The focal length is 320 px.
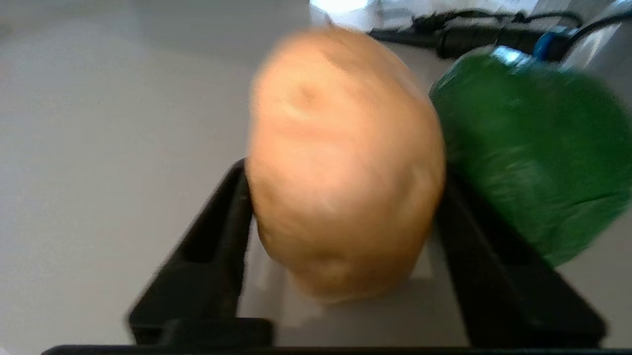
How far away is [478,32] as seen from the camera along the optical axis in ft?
0.870

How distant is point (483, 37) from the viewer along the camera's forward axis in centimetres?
26.3
